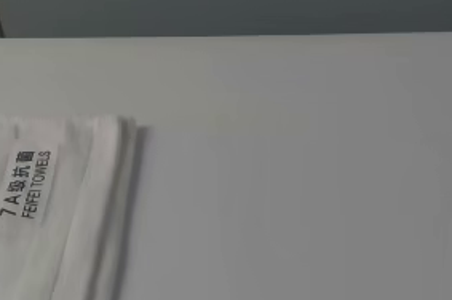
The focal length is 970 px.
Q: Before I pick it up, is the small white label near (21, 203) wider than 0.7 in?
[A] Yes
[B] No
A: [A] Yes
